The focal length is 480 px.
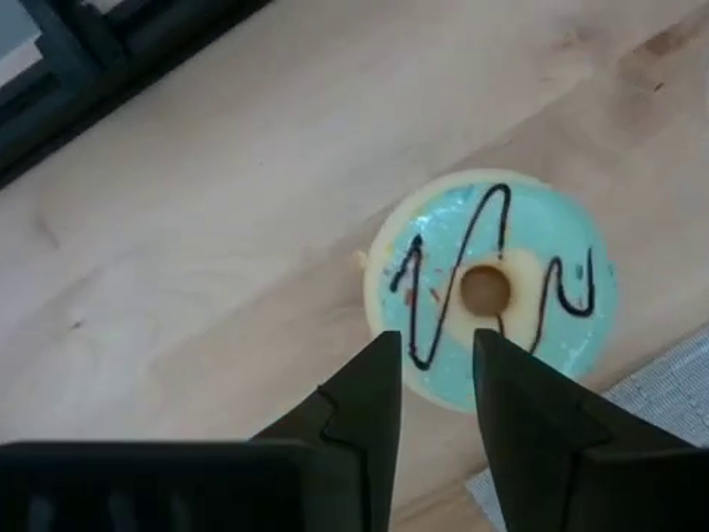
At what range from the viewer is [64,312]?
0.206 meters

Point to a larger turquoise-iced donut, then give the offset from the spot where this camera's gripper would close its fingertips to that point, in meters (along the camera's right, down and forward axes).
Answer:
(497, 281), offset (0.029, -0.015, 0.052)

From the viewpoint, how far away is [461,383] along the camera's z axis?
0.149m

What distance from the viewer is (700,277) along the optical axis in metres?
0.163

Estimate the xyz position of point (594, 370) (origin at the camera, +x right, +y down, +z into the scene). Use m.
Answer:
(0.089, 0.039, 0.169)

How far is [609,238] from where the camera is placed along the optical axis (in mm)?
169

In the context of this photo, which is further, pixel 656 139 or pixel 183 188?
pixel 183 188

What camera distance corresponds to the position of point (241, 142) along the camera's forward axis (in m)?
0.195

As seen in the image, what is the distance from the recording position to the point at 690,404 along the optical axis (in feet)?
0.532

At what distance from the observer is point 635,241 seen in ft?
0.550

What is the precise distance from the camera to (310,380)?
187 millimetres

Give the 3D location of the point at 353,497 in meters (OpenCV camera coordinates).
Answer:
(0.000, 0.024, 0.050)

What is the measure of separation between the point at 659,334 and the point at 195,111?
0.651 ft

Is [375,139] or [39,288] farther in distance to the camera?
[39,288]

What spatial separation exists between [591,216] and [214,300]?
0.149 meters

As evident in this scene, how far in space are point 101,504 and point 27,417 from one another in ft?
0.691

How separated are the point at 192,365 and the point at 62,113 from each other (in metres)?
0.109

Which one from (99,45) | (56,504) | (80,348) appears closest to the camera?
(56,504)
